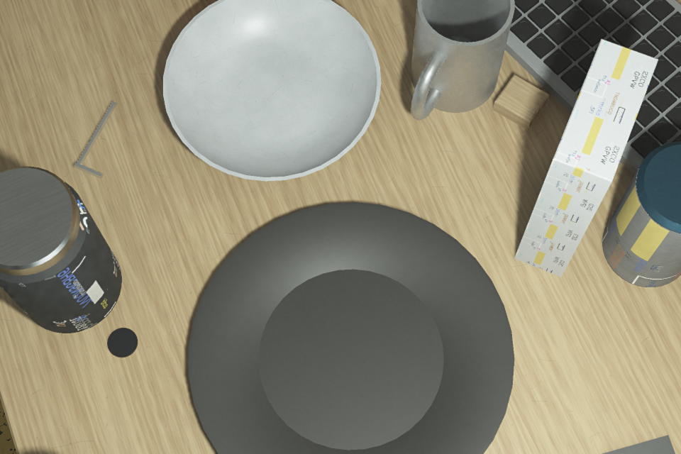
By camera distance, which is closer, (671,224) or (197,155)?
(671,224)

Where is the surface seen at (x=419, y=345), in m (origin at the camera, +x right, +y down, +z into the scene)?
(0.057, 0.086, 0.847)

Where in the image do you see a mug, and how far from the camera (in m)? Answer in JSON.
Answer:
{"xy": [457, 61], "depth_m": 0.839}

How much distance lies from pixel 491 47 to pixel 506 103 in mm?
79

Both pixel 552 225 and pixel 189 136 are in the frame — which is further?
pixel 189 136

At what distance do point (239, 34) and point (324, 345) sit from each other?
26.3 cm

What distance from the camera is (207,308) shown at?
84.8cm

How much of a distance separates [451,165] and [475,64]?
3.55 inches

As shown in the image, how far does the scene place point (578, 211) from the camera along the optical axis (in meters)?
0.752

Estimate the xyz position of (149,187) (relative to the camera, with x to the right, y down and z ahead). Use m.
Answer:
(-0.147, -0.030, 0.897)

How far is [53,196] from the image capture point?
29.07 inches

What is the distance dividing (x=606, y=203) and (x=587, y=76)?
19.1 centimetres

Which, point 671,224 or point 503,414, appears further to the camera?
point 503,414

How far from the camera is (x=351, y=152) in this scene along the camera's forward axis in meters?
0.906

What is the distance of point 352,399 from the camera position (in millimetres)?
833

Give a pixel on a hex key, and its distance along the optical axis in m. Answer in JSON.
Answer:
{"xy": [91, 143], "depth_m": 0.907}

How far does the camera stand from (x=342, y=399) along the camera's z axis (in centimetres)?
83.4

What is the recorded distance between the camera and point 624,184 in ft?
2.931

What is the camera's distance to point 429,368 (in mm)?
841
